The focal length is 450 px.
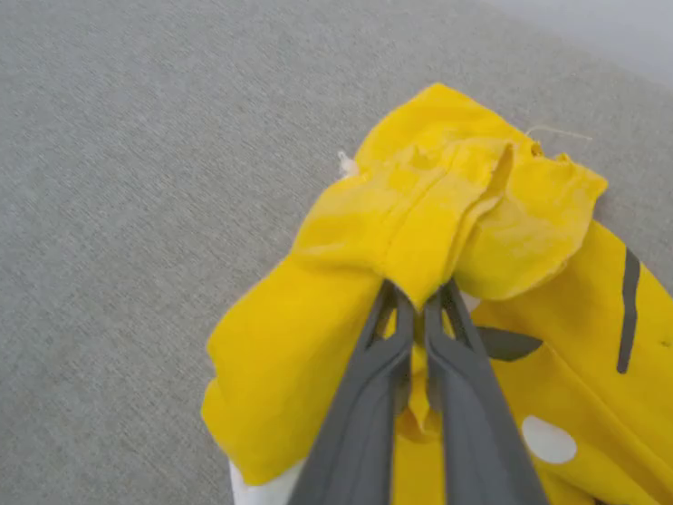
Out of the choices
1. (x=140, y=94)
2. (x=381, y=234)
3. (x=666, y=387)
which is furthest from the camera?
(x=140, y=94)

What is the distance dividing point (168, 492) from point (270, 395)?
9.6 cm

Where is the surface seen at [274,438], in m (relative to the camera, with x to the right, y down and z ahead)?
(-0.015, 0.047, 0.121)

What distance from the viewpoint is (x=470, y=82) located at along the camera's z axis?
10.00 inches

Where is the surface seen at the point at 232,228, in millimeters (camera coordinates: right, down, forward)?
(-48, -11, 224)

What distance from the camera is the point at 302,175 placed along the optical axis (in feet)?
0.763

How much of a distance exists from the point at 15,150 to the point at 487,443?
29.6 centimetres

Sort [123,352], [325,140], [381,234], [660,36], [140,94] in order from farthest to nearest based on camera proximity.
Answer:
[660,36] > [140,94] > [325,140] > [123,352] > [381,234]

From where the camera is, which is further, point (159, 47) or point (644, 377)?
point (159, 47)

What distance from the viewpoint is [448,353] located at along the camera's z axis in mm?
76

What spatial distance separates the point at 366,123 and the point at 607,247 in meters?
0.140

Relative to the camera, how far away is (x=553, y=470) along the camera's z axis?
5.49 inches

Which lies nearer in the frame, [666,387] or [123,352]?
[666,387]

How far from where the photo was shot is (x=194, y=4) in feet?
1.033

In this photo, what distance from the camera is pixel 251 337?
0.127 m

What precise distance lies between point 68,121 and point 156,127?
0.174ft

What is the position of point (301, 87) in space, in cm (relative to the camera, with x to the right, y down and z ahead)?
(-2.1, -9.6, 26.4)

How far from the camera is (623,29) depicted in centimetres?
35.1

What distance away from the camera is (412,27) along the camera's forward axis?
28.4cm

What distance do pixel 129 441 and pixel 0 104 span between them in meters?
0.221

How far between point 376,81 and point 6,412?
0.236 m

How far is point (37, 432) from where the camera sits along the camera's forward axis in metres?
0.204
